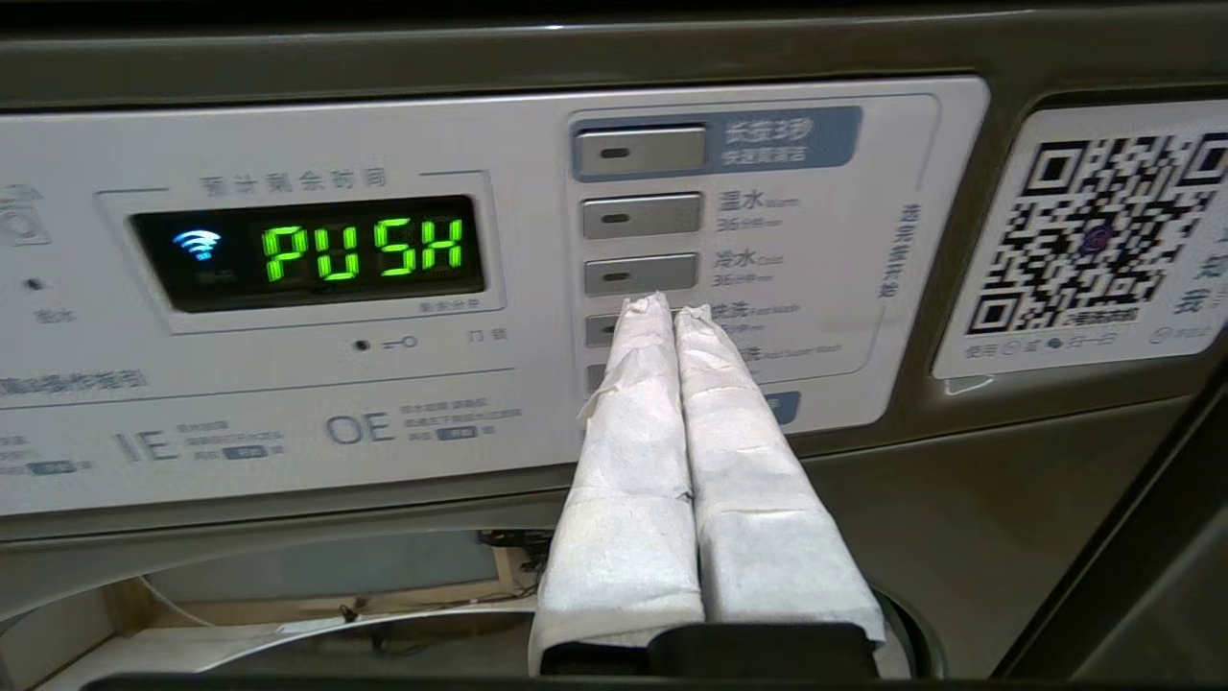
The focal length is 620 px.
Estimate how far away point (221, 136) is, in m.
0.114
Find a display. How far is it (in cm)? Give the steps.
Pixel: (389, 248)
Edge pixels: (151, 263), (478, 245)
Apparent span = √((478 - 151)² + (263 - 245)²) = 327 px
True span ≈ 6.8 cm
Depth = focal length × true span / apparent span = 620 × 6.8 / 327 = 12.9 cm
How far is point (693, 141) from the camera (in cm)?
13.1
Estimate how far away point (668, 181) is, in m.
0.136
